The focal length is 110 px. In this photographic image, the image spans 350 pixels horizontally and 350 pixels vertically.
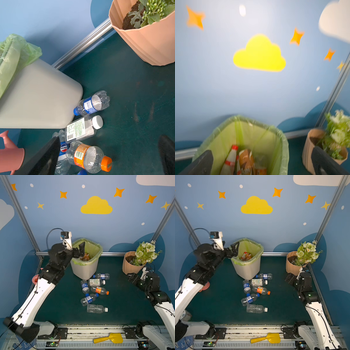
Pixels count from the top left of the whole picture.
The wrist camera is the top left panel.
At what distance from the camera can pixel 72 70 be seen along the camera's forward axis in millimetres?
643

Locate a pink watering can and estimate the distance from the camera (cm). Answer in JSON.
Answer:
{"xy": [6, 157], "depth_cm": 61.2}

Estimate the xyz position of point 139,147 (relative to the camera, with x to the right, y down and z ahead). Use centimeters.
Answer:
(14.2, 15.1, 27.8)

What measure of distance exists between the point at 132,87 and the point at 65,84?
0.248 m

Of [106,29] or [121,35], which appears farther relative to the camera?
[106,29]

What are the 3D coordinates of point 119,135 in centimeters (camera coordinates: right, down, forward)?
(10.1, 13.9, 32.9)

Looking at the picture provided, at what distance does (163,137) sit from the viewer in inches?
3.05

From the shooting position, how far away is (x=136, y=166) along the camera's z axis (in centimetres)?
27.1

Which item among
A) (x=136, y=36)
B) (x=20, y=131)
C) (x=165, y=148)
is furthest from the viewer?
(x=20, y=131)

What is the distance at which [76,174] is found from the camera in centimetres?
39.6

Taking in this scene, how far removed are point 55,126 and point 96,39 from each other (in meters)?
0.376

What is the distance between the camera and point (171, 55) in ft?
0.790

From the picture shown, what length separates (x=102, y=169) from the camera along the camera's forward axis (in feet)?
0.959

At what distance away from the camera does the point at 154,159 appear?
0.812 ft

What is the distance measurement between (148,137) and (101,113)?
0.179 meters

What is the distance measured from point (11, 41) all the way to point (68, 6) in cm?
24.9

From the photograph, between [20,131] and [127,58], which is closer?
[127,58]

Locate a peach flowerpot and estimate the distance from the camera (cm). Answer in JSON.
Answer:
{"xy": [158, 39], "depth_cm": 19.1}

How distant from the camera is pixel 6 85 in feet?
0.939
